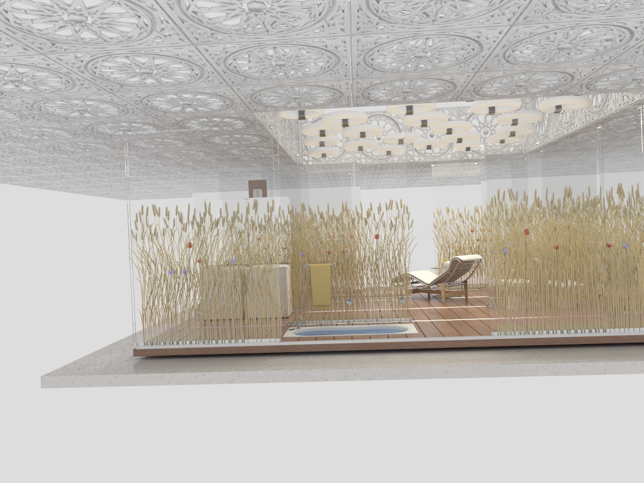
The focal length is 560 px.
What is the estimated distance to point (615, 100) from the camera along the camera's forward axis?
25.4ft

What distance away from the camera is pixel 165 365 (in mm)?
6451

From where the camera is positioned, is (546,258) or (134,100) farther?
(546,258)

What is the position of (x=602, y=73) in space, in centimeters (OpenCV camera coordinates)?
(285, -170, 566)

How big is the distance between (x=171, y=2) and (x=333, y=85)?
2.41 m

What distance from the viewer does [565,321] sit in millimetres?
6480

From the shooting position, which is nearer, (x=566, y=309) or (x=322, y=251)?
(x=566, y=309)

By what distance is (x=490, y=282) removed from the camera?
6.52m

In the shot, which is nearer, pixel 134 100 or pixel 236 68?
pixel 236 68

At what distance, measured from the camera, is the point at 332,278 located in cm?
789

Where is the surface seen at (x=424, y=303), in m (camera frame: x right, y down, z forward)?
(1.77, 1.07, 9.67)

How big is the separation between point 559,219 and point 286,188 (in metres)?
3.59

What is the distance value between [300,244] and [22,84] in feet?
13.0

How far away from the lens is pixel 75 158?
9944mm

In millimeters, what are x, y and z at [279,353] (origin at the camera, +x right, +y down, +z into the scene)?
(-524, 1378, 6883)

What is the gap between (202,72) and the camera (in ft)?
16.5

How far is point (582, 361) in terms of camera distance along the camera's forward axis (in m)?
5.85

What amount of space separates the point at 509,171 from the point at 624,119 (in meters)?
1.42

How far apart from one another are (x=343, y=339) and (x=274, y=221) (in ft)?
5.42

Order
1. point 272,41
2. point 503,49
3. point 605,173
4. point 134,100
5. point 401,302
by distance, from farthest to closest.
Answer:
1. point 401,302
2. point 605,173
3. point 134,100
4. point 503,49
5. point 272,41

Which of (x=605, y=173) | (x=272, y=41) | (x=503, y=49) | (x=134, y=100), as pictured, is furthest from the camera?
(x=605, y=173)

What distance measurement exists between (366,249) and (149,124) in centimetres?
335

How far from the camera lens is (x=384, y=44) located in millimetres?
4486
